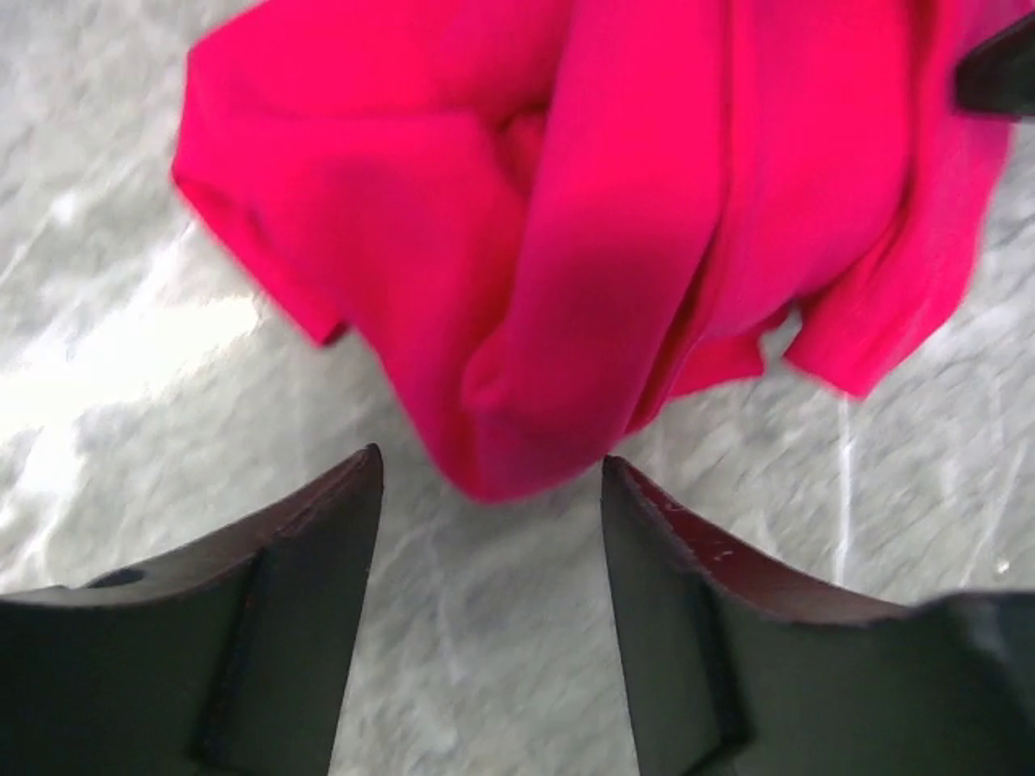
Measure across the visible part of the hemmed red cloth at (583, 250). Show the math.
Actual span ≈ 19.0 cm
Edge pixels: (230, 250), (974, 250)
Span in pixels = 974 − 230 = 744 px
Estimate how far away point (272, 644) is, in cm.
8.5
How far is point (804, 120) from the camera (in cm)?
12.3
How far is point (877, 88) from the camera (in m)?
0.130
